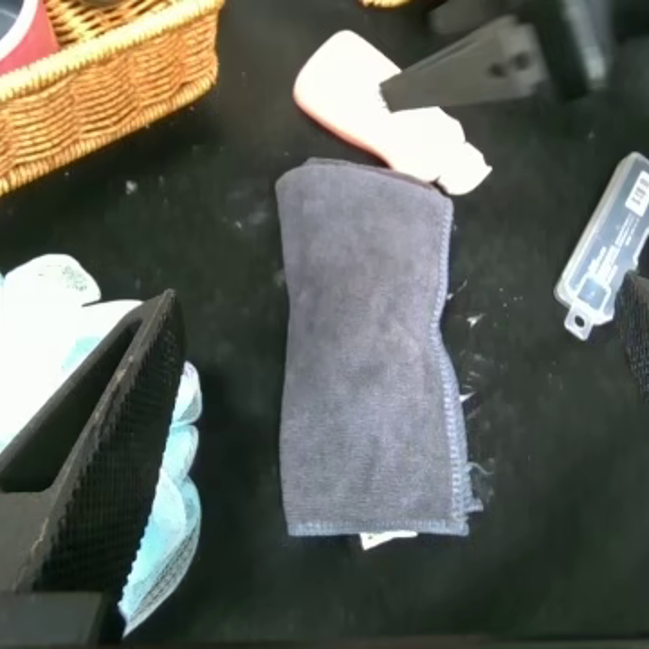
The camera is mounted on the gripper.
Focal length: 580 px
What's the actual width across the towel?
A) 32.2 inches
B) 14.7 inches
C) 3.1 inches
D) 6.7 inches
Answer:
C) 3.1 inches
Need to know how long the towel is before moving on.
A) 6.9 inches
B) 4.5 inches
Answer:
A) 6.9 inches
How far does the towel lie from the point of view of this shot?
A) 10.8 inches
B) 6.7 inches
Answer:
A) 10.8 inches
